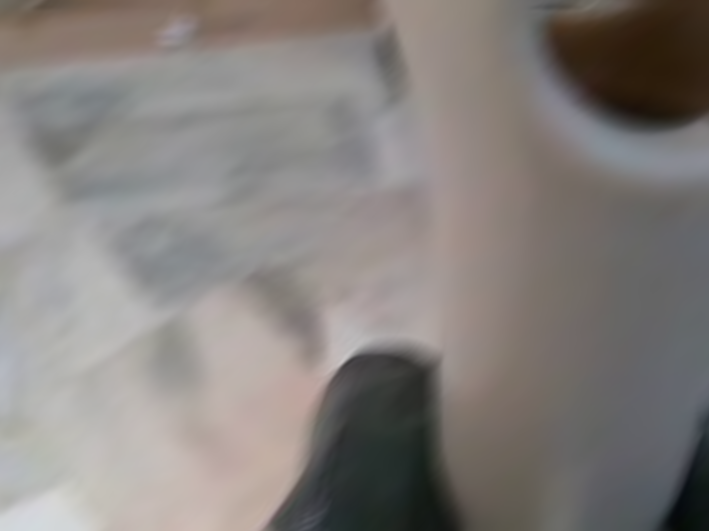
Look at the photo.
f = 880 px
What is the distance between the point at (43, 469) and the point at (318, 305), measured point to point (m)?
0.421 m
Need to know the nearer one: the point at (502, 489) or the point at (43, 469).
The point at (502, 489)
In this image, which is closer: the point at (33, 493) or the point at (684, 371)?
The point at (684, 371)
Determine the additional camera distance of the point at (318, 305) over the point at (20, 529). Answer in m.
0.267 m
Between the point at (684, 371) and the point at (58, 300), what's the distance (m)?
1.307 m
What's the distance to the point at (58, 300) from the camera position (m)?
1.290 m
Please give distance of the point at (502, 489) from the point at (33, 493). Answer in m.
1.087 m
